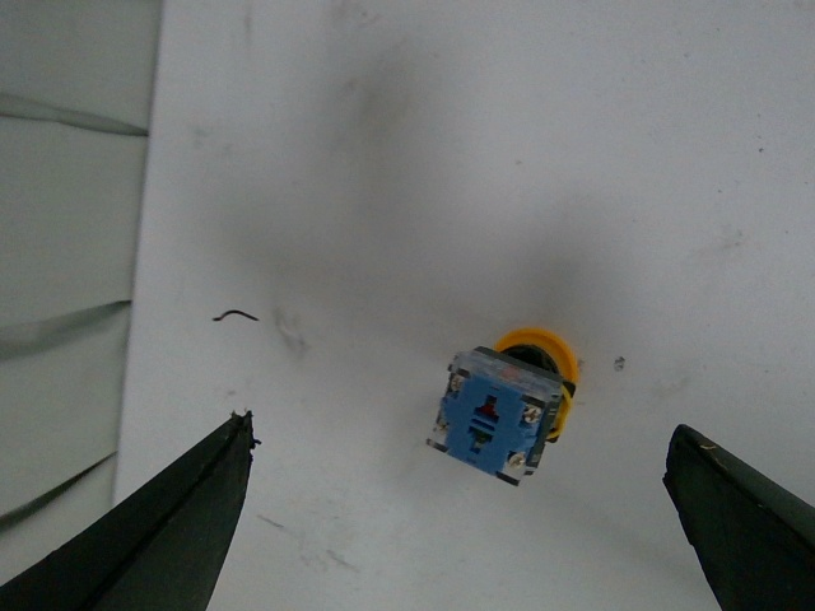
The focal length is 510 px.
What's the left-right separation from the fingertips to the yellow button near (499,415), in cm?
1.9 centimeters right
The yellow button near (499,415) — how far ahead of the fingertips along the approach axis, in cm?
4.2 centimeters
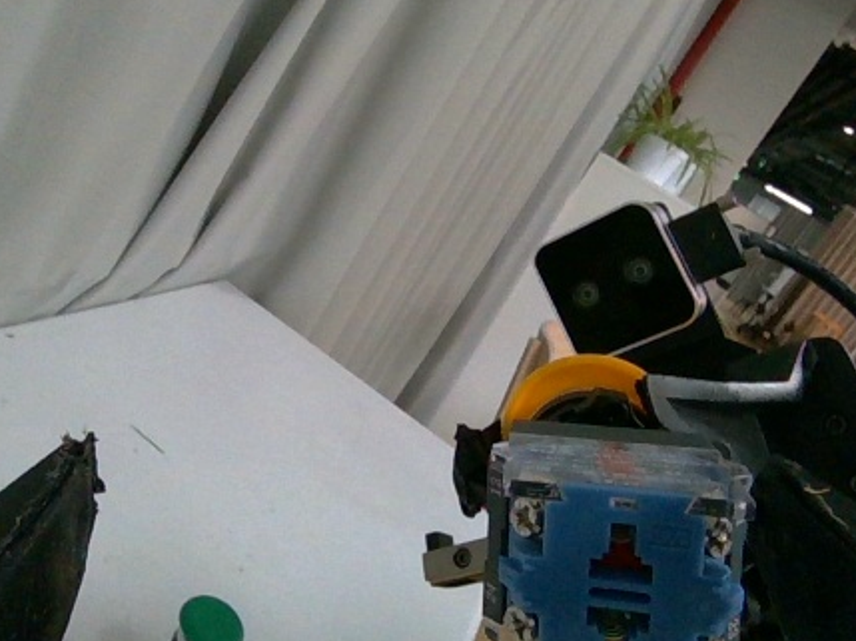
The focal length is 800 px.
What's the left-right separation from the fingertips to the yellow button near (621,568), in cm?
2.7 centimeters right
